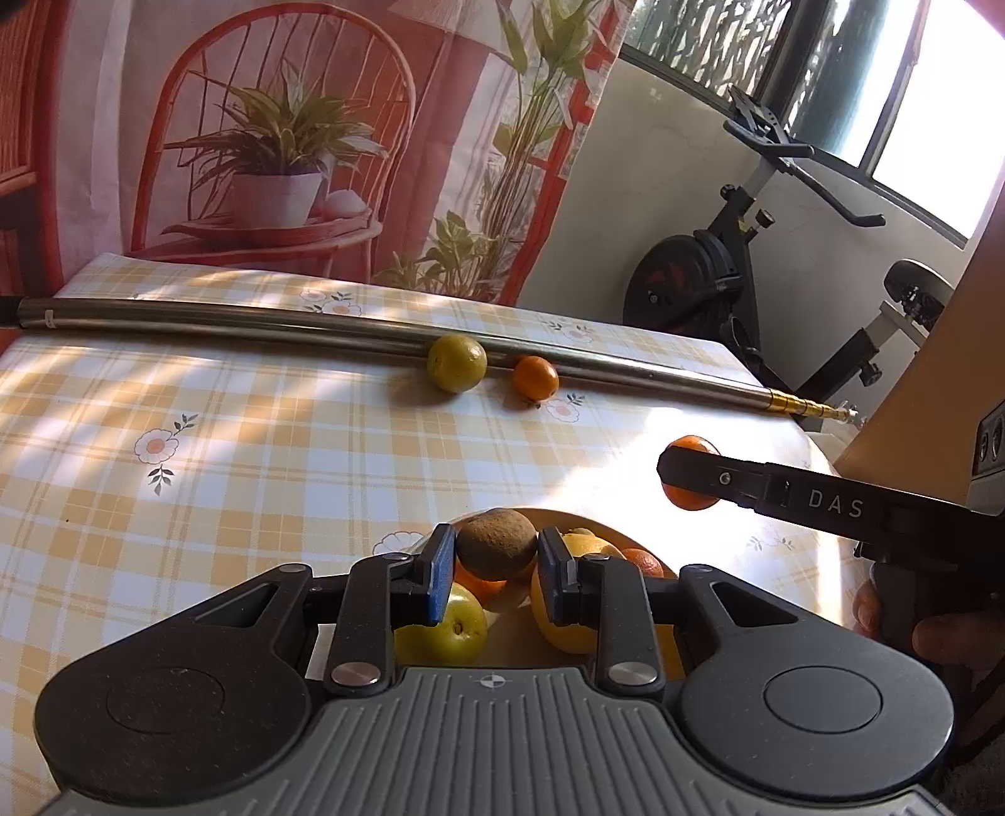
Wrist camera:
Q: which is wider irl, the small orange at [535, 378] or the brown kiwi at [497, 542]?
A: The small orange
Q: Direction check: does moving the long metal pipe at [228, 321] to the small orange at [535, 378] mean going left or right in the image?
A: Right
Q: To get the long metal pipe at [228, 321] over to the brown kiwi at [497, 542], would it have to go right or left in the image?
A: Right
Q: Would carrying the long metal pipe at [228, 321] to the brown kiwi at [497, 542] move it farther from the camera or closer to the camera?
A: Closer
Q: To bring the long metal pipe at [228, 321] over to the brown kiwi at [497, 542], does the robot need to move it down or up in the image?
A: Down
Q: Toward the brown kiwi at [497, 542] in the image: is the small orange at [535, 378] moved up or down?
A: Down
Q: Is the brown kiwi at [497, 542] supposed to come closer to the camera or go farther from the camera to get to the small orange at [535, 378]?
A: Farther
